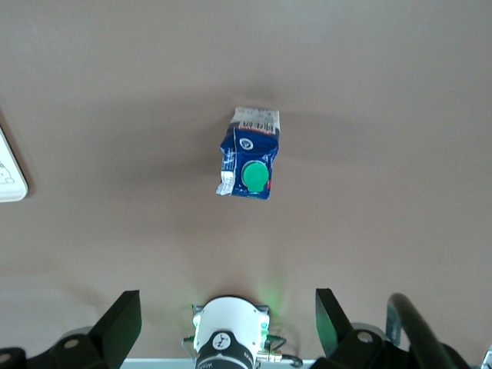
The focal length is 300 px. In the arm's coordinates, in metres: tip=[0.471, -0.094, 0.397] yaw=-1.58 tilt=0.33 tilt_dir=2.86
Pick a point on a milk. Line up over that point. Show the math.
Milk: at (250, 153)
Going straight down, the gripper lands at: (252, 164)
Error right in the image ≈ -0.002 m
Error up in the image ≈ 0.011 m
Image right, in the arm's axes = (cos(yaw), sin(yaw)) = (cos(-1.58), sin(-1.58)) = (-0.009, -1.000)
Image up, in the arm's axes = (-sin(yaw), cos(yaw)) = (1.000, -0.009)
Move = error right · image right + error up · image up = -0.002 · (-0.009, -1.000) + 0.011 · (1.000, -0.009) = (0.011, 0.002) m
New position = tip + move = (0.471, -0.094) + (0.011, 0.002) = (0.482, -0.092) m
Length of the move = √(0.011² + 0.002²) = 0.011 m
Lined up before moving (within 0.02 m)? 0.011 < 0.02, so yes
